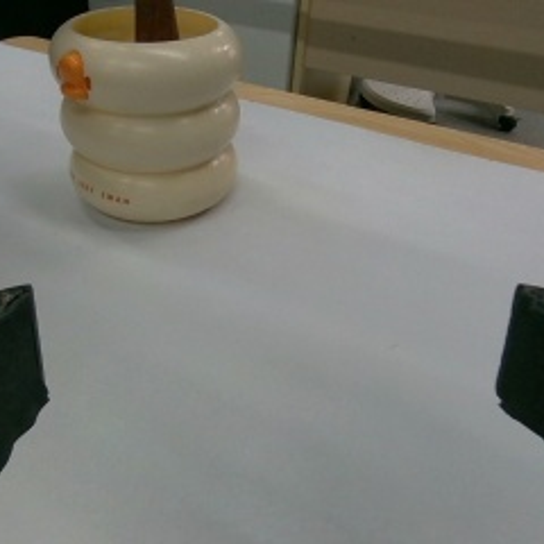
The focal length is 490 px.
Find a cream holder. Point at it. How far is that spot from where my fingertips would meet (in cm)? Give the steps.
Where the fingertips would meet: at (264, 300), depth: about 11.2 cm
Cream holder: at (150, 107), depth: about 24.4 cm
Forward = object depth - fingertip depth = 24.4 - 11.2 = 13.2 cm
Right of the fingertips: about -4.6 cm
Down from the fingertips: about -8.8 cm
Straight-line distance = sqrt(forward^2 + right^2 + down^2) = sqrt(13.2^2 + (-4.6)^2 + (-8.8)^2) = 16.5 cm
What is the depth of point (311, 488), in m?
0.171
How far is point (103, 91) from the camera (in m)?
0.236
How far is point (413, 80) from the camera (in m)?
1.348
